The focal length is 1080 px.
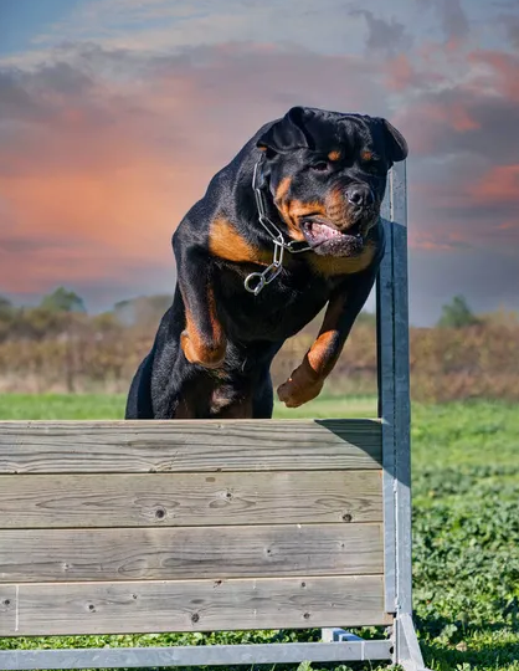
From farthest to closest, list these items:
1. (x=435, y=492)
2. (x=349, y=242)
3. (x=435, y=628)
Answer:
(x=435, y=492), (x=435, y=628), (x=349, y=242)

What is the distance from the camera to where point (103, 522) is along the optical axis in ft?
13.2

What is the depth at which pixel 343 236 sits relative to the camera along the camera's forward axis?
3981 millimetres

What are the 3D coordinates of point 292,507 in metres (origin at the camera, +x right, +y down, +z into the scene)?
(0.13, 0.67, 4.18)

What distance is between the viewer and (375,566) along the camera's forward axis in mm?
4243

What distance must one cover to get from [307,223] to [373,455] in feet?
3.18

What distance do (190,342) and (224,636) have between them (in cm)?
141

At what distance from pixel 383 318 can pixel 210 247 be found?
0.76 metres

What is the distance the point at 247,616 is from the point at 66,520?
781mm

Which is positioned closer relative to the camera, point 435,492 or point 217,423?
point 217,423

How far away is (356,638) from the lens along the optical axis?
462 centimetres

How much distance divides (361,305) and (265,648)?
1395mm

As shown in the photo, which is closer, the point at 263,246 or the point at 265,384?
the point at 263,246

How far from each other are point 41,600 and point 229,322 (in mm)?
1413

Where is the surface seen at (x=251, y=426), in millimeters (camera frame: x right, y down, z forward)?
(-31, 353, 4162)

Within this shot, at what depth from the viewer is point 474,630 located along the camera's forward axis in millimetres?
4988

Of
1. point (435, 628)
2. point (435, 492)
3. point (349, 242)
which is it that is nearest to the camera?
point (349, 242)

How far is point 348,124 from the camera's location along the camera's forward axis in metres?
4.11

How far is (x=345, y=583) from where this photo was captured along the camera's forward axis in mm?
4208

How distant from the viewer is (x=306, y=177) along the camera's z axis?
4.05 m

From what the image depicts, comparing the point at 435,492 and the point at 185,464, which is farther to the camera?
the point at 435,492

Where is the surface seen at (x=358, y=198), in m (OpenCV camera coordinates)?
(0.36, -0.50, 3.94)

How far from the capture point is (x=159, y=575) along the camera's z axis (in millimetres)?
4047
